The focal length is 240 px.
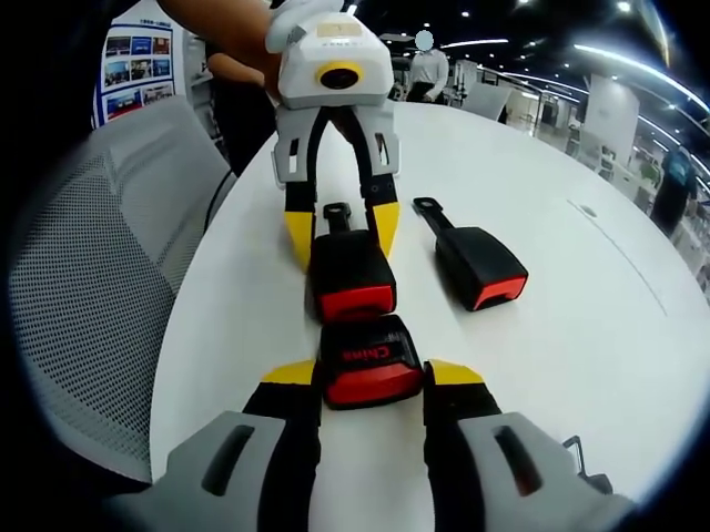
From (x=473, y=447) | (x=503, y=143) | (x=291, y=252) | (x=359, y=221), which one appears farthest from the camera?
(x=503, y=143)

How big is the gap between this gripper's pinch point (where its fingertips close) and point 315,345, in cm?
4.1

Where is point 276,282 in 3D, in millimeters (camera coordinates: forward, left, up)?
(187, 72, -18)

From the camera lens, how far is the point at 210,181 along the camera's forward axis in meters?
0.293

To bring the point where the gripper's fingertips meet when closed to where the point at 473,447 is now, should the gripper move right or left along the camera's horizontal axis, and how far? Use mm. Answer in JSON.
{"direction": "right", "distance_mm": 26}

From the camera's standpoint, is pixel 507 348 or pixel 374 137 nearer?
pixel 507 348

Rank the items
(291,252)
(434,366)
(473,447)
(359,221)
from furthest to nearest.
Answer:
(359,221)
(291,252)
(434,366)
(473,447)

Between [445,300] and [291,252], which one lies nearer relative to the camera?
[445,300]

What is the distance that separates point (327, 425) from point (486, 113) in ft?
5.750

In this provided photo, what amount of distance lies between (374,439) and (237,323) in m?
0.125

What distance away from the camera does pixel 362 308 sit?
0.143 metres

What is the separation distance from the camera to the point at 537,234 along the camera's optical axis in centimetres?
24.0

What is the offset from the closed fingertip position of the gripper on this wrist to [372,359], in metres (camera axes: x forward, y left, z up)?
(-0.017, -0.001, 0.013)

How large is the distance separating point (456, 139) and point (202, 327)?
2.284 ft

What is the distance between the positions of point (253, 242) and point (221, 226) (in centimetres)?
7.1

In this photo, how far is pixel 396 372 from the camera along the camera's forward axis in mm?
105

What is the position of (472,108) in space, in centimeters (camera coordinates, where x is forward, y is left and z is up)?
(132.9, -80.8, 113.1)

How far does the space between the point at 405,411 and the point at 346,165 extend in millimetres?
376

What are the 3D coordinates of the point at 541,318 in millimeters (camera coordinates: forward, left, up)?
(151, -151, -49)

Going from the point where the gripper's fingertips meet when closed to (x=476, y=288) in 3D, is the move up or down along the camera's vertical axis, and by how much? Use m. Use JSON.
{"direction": "up", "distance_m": 0.043}

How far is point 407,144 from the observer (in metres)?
0.494

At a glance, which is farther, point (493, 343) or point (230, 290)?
point (230, 290)

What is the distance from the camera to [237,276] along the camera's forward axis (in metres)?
0.191

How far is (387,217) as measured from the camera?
18.3 cm

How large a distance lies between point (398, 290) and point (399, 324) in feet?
0.174

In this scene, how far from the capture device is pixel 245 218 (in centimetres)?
26.3

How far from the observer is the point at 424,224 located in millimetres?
247
